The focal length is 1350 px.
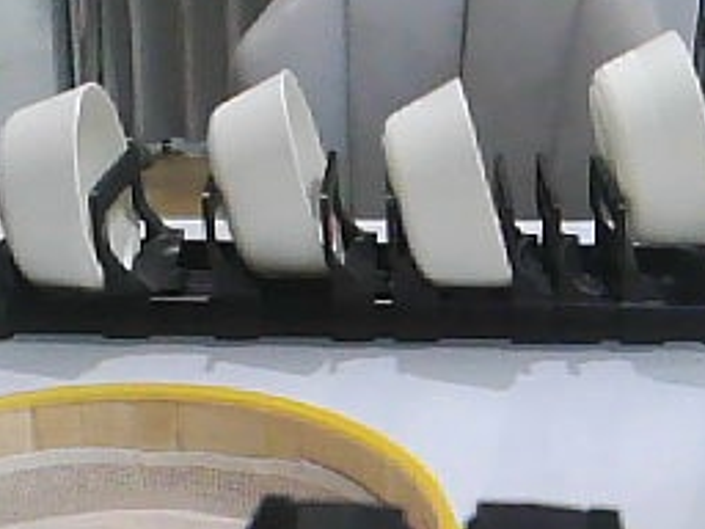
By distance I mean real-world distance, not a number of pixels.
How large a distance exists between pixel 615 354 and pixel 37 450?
1.049 feet

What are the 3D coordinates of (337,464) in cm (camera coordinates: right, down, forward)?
(-0.5, 7.0, 46.9)

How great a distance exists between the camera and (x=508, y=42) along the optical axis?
1507 millimetres

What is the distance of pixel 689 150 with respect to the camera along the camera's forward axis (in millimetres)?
688

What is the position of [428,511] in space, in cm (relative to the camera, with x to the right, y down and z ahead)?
(2.4, 7.7, 41.7)

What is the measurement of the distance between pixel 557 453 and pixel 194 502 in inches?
6.94

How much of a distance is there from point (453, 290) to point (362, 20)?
862 mm

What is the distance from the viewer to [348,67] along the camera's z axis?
5.011 ft

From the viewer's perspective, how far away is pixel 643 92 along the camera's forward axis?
2.290ft

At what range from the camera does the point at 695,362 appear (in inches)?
26.97

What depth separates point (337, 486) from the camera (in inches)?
18.52

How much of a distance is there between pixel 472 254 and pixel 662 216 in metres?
0.103

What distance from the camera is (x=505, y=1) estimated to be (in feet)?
4.960

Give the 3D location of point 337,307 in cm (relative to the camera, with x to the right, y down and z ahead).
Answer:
(-0.8, 2.2, 70.7)

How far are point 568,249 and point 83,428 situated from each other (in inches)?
14.47

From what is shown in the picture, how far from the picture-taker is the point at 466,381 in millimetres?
661

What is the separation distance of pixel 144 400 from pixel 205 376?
17.4 cm

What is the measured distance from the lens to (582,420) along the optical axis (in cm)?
62.0
